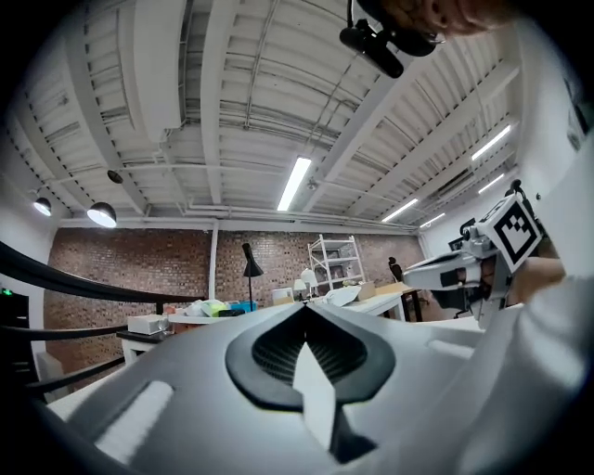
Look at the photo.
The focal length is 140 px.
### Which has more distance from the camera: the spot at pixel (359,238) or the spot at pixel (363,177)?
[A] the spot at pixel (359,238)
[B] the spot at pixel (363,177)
A

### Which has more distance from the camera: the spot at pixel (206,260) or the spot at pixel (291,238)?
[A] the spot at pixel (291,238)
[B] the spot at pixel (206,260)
A

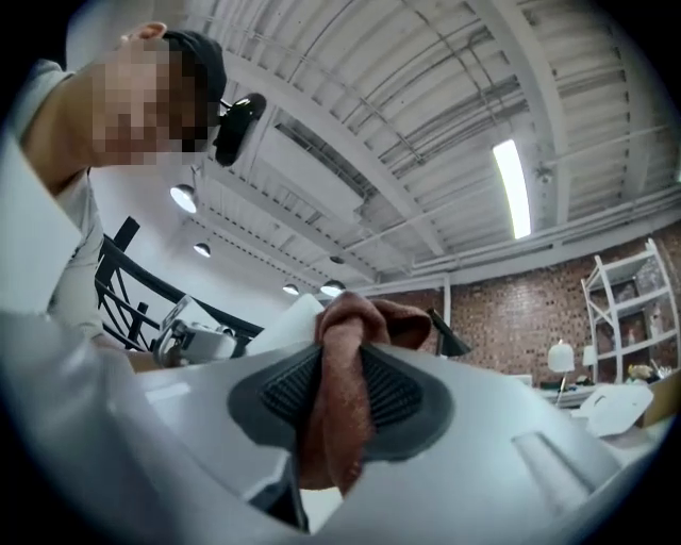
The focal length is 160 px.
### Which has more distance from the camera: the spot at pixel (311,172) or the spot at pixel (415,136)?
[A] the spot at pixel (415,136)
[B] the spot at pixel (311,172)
B

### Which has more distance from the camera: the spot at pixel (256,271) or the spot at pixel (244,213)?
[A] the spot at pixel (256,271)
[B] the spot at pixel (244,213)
A

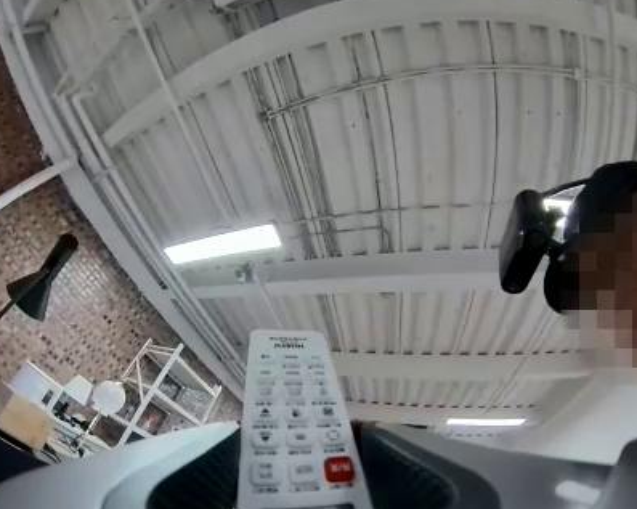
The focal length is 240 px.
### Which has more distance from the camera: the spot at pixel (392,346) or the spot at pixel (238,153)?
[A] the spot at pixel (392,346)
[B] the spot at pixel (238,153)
A

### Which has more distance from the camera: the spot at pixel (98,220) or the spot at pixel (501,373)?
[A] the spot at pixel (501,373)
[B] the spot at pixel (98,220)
A

